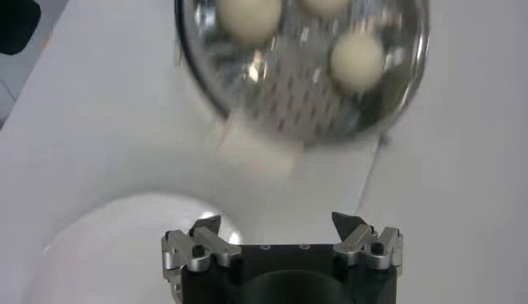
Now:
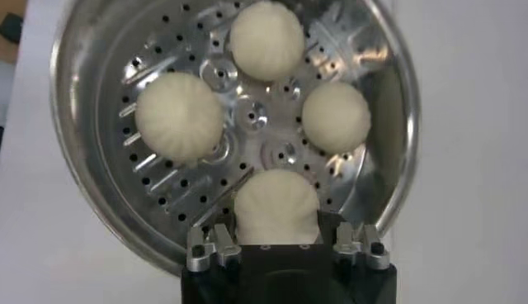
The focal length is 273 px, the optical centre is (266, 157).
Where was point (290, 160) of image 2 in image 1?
[313, 80]
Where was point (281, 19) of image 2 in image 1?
out of view
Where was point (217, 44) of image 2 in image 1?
out of view
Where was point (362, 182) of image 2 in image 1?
[363, 115]
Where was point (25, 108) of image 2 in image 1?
out of view
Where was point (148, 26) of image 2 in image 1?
out of view
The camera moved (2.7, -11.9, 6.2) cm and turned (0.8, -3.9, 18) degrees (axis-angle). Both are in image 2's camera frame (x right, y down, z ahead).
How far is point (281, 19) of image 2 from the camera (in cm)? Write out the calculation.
Match in image 1: out of view, so can't triangulate
Depth by eye ≈ 24.1 cm
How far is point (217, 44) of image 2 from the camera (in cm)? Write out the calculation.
Match in image 1: out of view, so can't triangulate
Depth by eye ≈ 27.7 cm
